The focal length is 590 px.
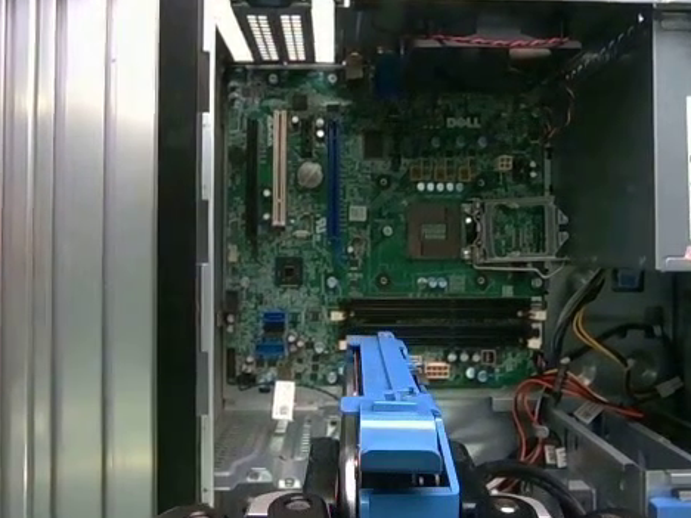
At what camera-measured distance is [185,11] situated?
28.5cm

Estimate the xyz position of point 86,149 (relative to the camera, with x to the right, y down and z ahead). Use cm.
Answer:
(-20.4, -8.6, 45.7)

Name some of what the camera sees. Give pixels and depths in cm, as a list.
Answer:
- blue carrier [394,439]: 12.6 cm
- motherboard [394,248]: 44.4 cm

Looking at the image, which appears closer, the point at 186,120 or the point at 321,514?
the point at 321,514

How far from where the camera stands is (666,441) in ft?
1.219

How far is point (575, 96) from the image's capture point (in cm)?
40.6

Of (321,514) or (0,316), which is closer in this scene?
(321,514)

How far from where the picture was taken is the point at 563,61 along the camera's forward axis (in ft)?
1.098

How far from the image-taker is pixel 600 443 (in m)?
0.348

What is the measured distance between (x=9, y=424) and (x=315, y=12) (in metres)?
0.389

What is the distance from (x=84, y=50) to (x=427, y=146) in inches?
11.05

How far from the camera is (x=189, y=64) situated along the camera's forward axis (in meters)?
0.286

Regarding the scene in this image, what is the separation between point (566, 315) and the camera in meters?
0.437

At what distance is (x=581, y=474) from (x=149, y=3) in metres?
0.469

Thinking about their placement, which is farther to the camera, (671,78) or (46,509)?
(46,509)

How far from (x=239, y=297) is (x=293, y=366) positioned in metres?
0.066

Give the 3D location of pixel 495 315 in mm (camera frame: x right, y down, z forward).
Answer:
(113, 42, 441)

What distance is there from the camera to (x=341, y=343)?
0.423 metres
